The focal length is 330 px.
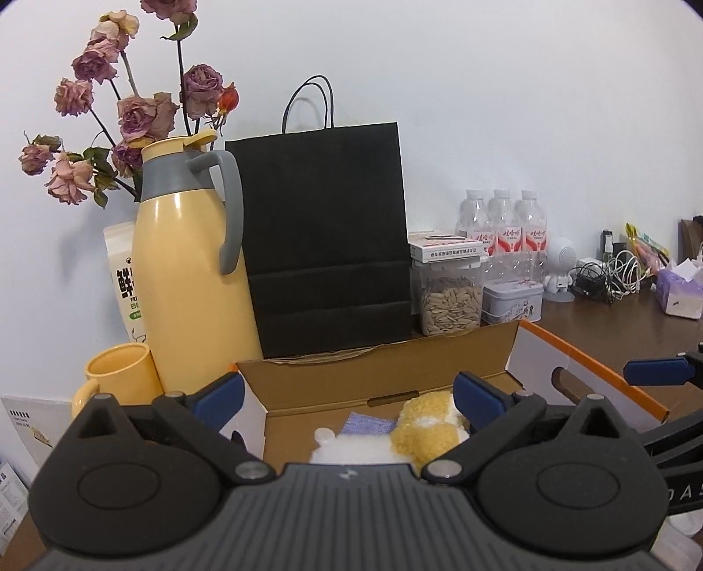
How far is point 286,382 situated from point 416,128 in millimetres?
477

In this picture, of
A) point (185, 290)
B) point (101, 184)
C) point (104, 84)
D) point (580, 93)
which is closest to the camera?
point (185, 290)

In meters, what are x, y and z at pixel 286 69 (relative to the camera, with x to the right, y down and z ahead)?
(-0.112, -0.399, 0.474)

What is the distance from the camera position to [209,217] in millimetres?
313

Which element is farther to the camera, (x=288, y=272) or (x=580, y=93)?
(x=580, y=93)

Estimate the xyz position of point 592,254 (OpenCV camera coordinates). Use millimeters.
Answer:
(595, -97, 639)

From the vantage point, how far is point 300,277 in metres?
0.46

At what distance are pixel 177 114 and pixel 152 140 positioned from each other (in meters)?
0.12

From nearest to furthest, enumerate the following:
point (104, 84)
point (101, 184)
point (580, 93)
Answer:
1. point (101, 184)
2. point (104, 84)
3. point (580, 93)

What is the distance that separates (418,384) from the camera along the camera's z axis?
34.9cm

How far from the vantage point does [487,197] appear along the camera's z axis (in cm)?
57.5

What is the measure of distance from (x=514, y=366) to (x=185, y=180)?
0.42 m

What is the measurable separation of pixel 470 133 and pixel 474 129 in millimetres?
13

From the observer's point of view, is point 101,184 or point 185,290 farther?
point 101,184

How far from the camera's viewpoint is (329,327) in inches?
18.92

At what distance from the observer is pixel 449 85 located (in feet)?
1.68

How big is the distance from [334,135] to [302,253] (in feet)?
0.57

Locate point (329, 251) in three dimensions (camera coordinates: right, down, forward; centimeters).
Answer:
(-2.9, -6.0, 45.9)

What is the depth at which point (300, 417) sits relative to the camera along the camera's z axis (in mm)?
327

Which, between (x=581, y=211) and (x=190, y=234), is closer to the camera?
(x=190, y=234)

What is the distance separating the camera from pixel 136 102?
27.9cm

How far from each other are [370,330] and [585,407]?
0.41 m

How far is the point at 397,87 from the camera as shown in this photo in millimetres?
505
